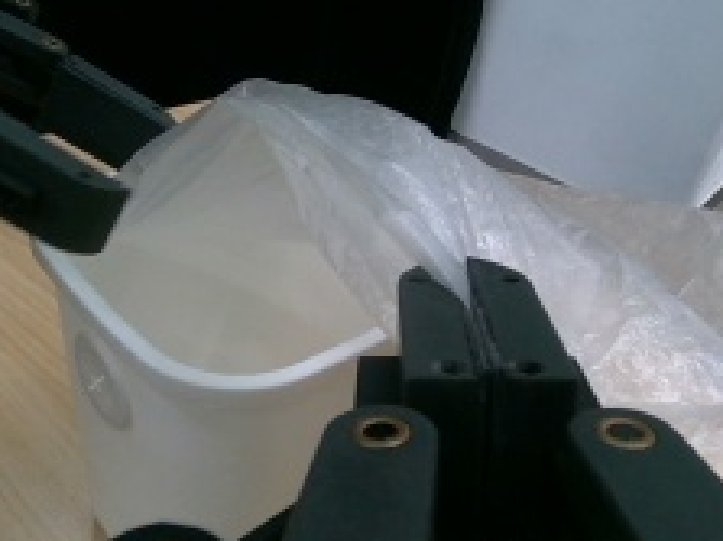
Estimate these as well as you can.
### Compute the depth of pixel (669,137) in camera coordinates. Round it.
Approx. 70in

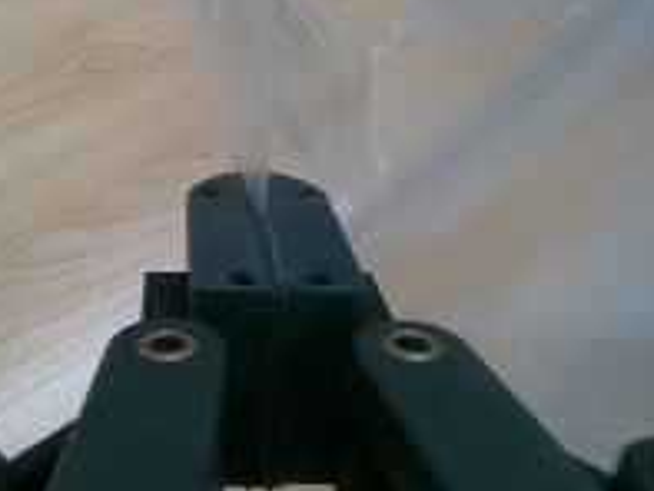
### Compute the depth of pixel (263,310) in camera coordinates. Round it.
Approx. 3in

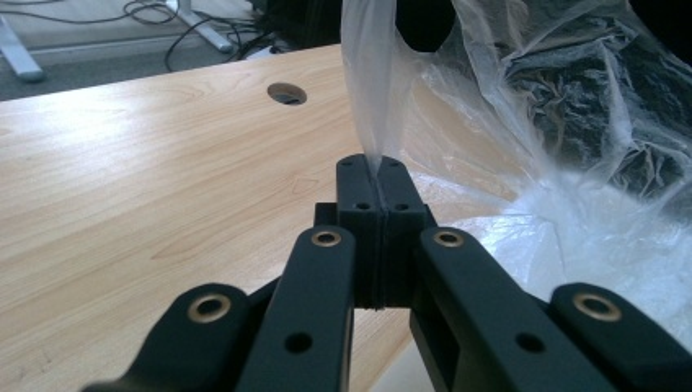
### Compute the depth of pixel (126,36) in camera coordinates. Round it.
Approx. 59in

